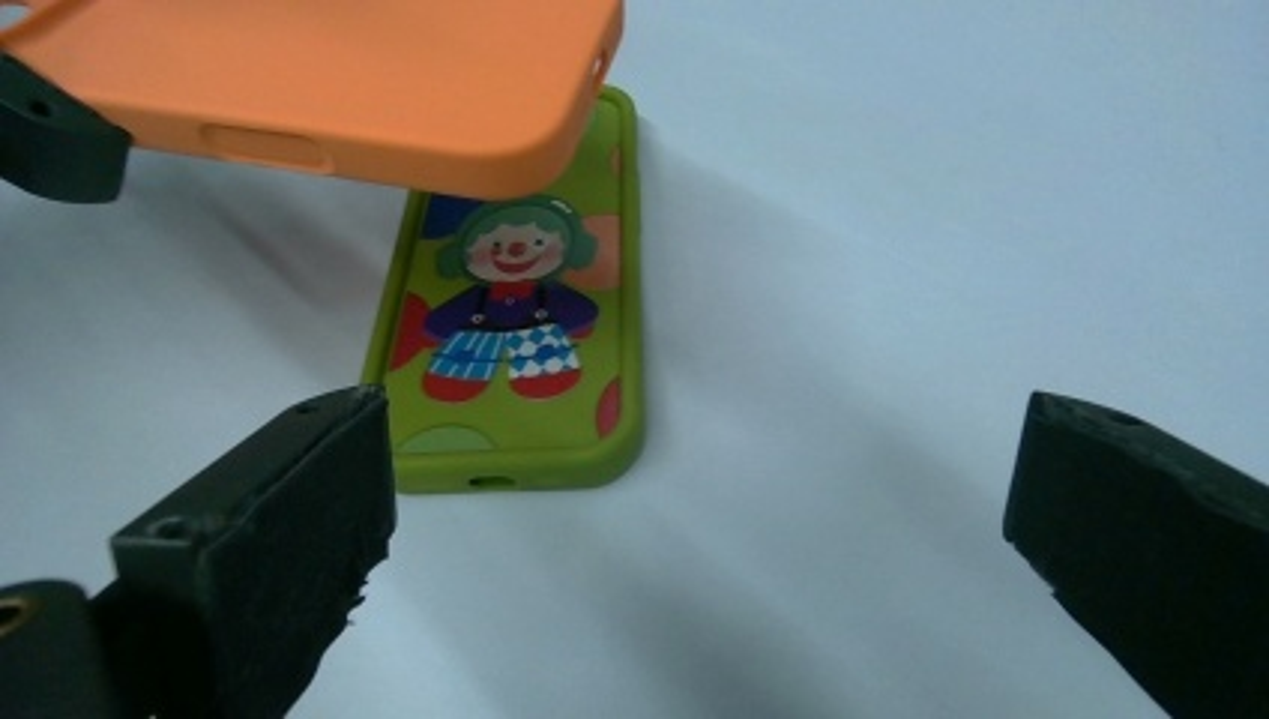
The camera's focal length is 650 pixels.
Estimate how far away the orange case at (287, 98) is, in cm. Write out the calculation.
True size: about 9.6 cm
Edges: (76, 98), (594, 98)
Apparent size = 594 - 76 = 518 px
Distance from the camera = focal length * true size / apparent size = 650 * 9.6 / 518 = 12.0 cm
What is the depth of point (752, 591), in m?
0.15
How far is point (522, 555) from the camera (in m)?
0.16
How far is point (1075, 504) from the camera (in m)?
0.08
